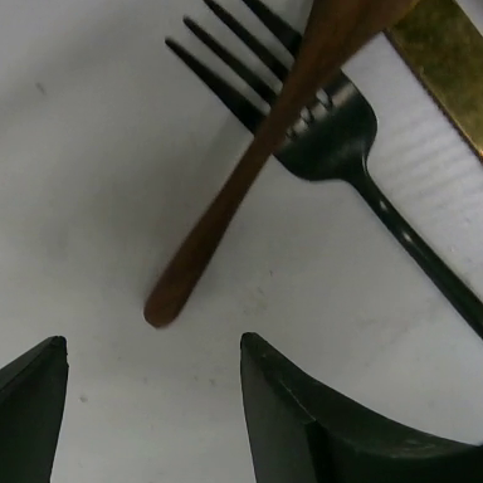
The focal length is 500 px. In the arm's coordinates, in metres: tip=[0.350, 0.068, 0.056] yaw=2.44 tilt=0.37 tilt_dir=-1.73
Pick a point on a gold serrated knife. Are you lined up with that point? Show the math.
Gold serrated knife: pixel (435, 38)
Spot straight below the gripper: (172, 292)
Error right in the picture ≈ 0.064 m
Error up in the picture ≈ 0.082 m
Picture right, in the arm's axes = (cos(yaw), sin(yaw)) = (cos(2.44), sin(2.44)) = (-0.764, 0.645)
Picture up, in the arm's axes = (-sin(yaw), cos(yaw)) = (-0.645, -0.764)
Move = error right × picture right + error up × picture up = 0.064 × (-0.764, 0.645) + 0.082 × (-0.645, -0.764) = (-0.102, -0.021) m
New position = tip + move = (0.350, 0.068) + (-0.102, -0.021) = (0.248, 0.047) m
Distance to move = √((-0.102)² + (-0.021)²) = 0.104 m
Lined up (within 0.02 m)? 0.104 ≥ 0.02, so no
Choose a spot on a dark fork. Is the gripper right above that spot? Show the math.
Dark fork: pixel (326, 147)
Spot straight below the gripper: (172, 292)
Error right in the picture ≈ 0.044 m
Error up in the picture ≈ 0.054 m
Picture right, in the arm's axes = (cos(yaw), sin(yaw)) = (cos(2.44), sin(2.44)) = (-0.764, 0.645)
Picture up, in the arm's axes = (-sin(yaw), cos(yaw)) = (-0.645, -0.764)
Move = error right × picture right + error up × picture up = 0.044 × (-0.764, 0.645) + 0.054 × (-0.645, -0.764) = (-0.068, -0.013) m
New position = tip + move = (0.350, 0.068) + (-0.068, -0.013) = (0.282, 0.055) m
Distance to move = √((-0.068)² + (-0.013)²) = 0.069 m
Lined up (within 0.02 m)? 0.069 ≥ 0.02, so no
